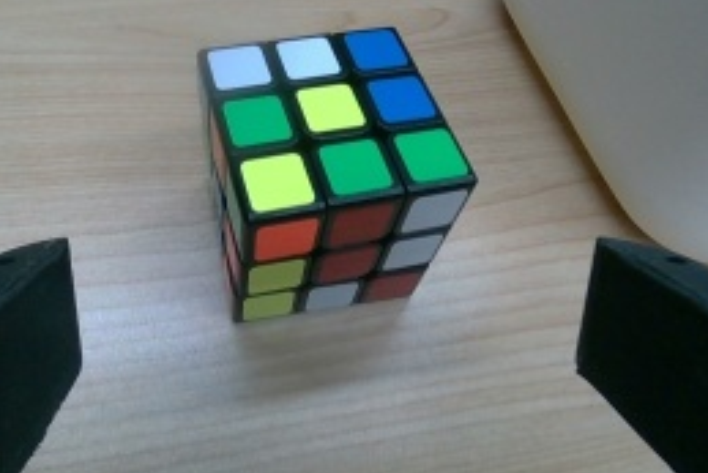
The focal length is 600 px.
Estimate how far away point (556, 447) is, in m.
0.161
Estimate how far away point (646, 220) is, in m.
0.188
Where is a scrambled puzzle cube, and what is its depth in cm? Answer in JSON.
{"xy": [340, 170], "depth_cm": 13.5}
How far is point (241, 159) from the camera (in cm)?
13.5
